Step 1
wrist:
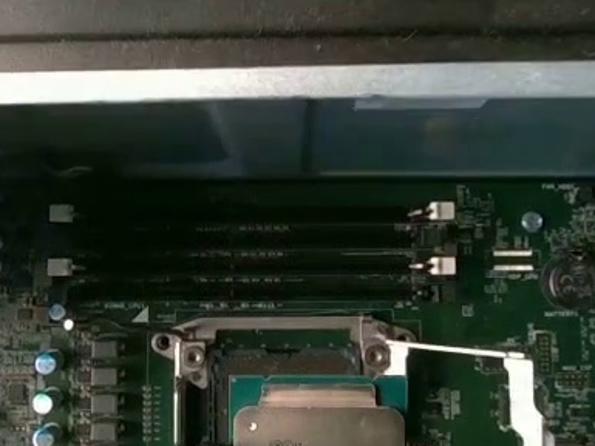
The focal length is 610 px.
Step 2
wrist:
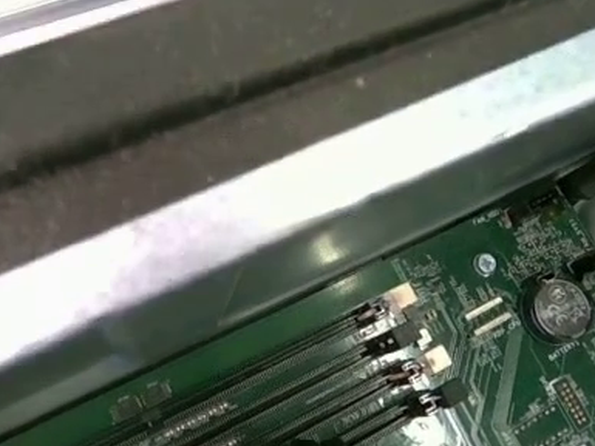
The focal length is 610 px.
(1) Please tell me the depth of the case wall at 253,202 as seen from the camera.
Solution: 1.6 inches
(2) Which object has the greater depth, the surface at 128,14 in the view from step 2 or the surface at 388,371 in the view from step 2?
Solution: the surface at 388,371 in the view from step 2
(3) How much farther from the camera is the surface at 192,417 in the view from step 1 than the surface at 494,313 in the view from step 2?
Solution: 1.2 inches
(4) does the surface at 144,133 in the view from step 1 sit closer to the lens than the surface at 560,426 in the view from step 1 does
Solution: yep
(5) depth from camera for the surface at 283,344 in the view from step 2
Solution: 7.3 inches
